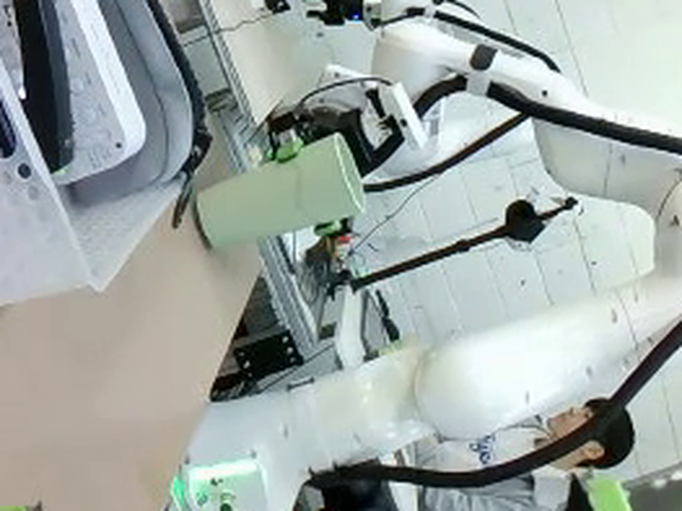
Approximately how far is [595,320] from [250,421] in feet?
1.326

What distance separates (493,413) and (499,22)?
275.2 centimetres

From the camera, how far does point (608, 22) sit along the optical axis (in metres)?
3.451

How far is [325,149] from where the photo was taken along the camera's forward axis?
0.915 metres

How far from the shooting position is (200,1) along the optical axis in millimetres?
1927

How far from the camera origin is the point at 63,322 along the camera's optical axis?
22.53 inches

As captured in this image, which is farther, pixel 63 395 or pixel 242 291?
pixel 242 291

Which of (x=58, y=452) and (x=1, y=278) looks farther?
(x=58, y=452)

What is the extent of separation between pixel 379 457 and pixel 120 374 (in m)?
0.507

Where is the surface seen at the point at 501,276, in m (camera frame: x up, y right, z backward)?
(-0.086, 0.663, -3.838)

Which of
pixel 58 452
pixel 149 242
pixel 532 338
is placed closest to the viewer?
pixel 58 452

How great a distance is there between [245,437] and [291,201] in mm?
296

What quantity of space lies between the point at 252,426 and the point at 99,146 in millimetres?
548

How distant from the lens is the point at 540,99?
40.78 inches

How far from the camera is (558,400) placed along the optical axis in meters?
0.990

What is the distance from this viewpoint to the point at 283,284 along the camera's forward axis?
7.149 feet

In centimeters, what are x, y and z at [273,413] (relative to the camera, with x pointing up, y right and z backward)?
(-18.1, -7.5, -106.7)

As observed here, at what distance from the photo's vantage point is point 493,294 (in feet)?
12.710

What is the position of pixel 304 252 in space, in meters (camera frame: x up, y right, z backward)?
(0.006, -0.089, -2.326)

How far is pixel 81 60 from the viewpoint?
0.570 m

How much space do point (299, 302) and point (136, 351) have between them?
1508mm

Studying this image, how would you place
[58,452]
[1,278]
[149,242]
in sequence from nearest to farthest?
1. [1,278]
2. [58,452]
3. [149,242]
